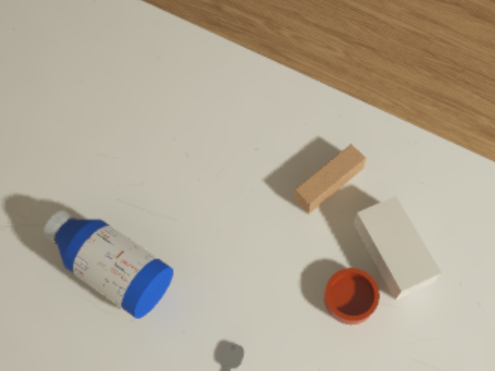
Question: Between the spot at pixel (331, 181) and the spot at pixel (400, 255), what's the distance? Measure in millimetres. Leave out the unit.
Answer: 99

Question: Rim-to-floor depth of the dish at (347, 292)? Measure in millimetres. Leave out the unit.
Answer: 13

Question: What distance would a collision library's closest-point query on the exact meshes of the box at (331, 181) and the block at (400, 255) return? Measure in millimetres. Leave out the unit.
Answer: 37

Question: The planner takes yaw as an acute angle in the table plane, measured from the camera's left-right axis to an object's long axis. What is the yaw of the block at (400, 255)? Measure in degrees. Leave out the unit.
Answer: 66

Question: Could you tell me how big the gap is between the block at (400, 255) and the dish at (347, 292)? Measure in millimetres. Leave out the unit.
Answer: 13

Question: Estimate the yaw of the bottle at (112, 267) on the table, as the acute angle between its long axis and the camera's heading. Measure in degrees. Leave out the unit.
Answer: 51

